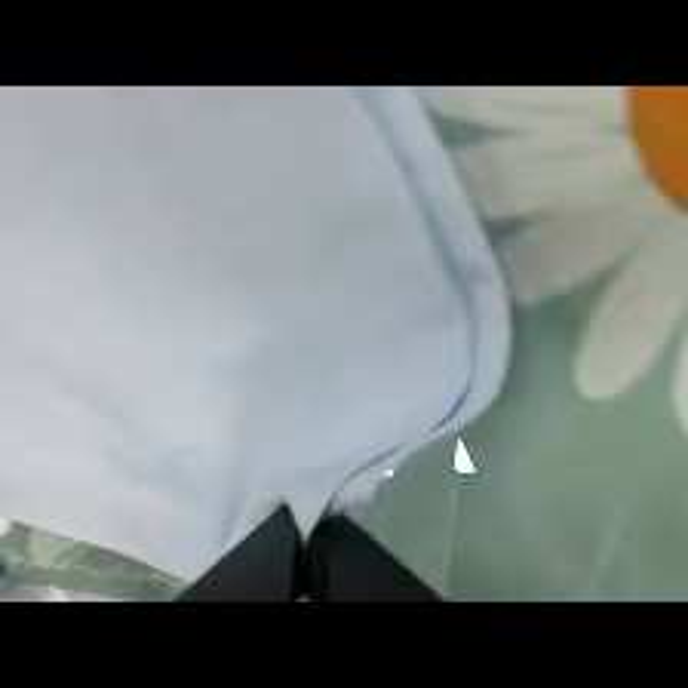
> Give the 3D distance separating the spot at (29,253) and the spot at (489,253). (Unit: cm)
approx. 14.8 cm
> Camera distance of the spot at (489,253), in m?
approx. 0.145 m
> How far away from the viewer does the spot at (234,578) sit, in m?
approx. 0.139 m
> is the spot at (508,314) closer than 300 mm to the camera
yes
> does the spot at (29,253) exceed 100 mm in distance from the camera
yes
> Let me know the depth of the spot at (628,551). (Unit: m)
approx. 0.178 m
